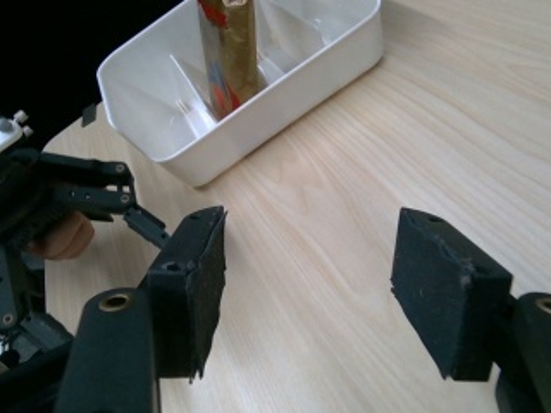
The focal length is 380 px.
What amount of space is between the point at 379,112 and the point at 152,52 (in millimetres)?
228

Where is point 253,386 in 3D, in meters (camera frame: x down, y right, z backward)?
(0.106, -0.013, -0.220)

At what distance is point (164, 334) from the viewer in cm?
7.2

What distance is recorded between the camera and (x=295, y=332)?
0.228 metres

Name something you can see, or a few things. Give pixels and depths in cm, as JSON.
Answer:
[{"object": "tray", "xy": [322, 52], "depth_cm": 28.6}]

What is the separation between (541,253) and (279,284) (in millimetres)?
150

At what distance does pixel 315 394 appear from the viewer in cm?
20.4

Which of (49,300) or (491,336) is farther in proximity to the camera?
(49,300)

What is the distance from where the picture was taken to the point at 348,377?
0.662ft

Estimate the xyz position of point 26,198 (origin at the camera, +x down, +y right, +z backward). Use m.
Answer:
(-0.005, -0.151, -0.225)

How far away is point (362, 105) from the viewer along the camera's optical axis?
1.018 ft

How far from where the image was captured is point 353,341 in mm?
211

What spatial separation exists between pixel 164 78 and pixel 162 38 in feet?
0.127

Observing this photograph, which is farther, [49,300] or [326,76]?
[49,300]

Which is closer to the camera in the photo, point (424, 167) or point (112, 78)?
point (424, 167)

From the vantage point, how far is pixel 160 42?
363 mm

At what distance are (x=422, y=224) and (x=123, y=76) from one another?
1.163 feet

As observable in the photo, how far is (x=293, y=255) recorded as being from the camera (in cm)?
25.9
